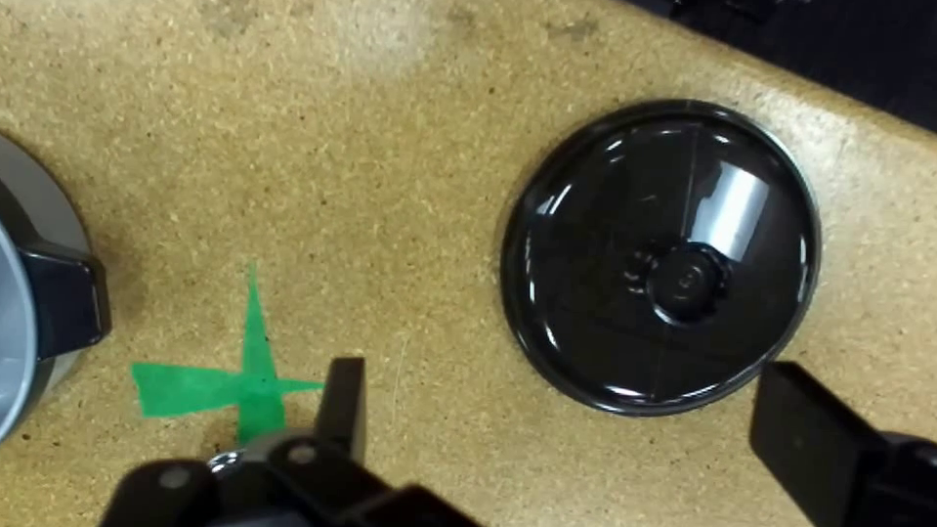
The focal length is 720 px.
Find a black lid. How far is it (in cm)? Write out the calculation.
Location: (662, 239)
Edges: (543, 374), (776, 141)
Apparent size = √((776 - 543)² + (374 - 141)²) = 330 px
Physical size ≈ 12.1 cm
Depth = focal length · physical size / apparent size = 720 · 12.1 / 330 = 26.4 cm
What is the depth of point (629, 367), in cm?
27.8
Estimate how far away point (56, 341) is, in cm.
22.1
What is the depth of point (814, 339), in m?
0.293
